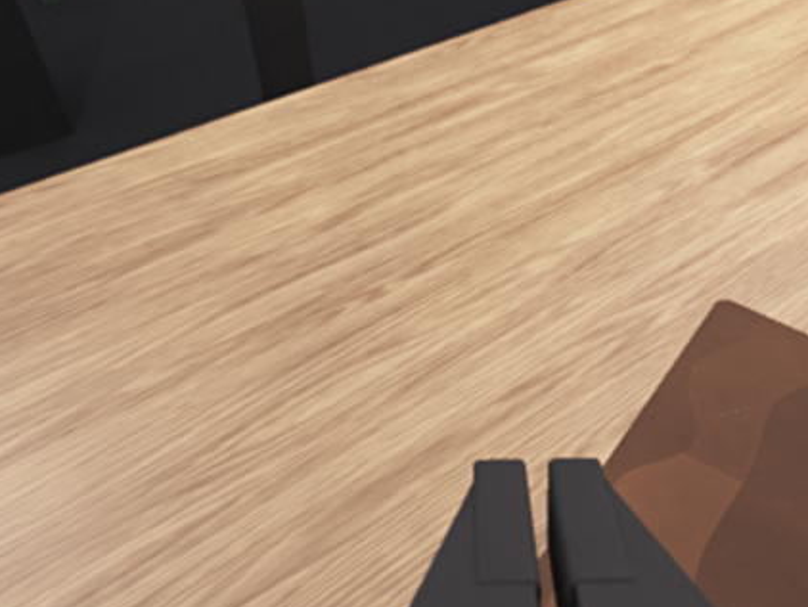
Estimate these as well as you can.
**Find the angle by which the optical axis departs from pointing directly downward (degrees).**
45

